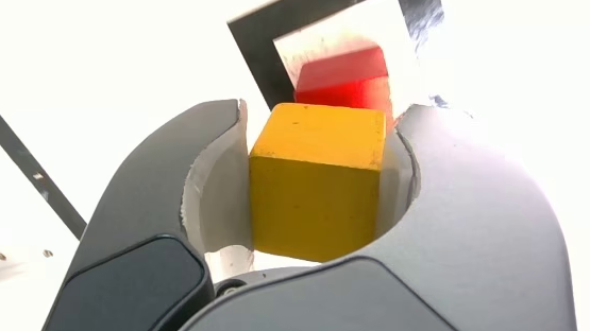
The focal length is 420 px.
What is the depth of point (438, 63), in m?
0.200
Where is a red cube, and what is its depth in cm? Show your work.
Pixel: (342, 80)
Opposite edges: (296, 98), (388, 87)
Apparent size = √((388 − 296)² + (98 − 87)²) = 93 px
Physical size ≈ 3.8 cm
Depth = focal length × physical size ÷ apparent size = 420 × 3.8 ÷ 93 = 17.2 cm
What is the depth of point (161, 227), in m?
0.075
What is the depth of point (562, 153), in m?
0.209
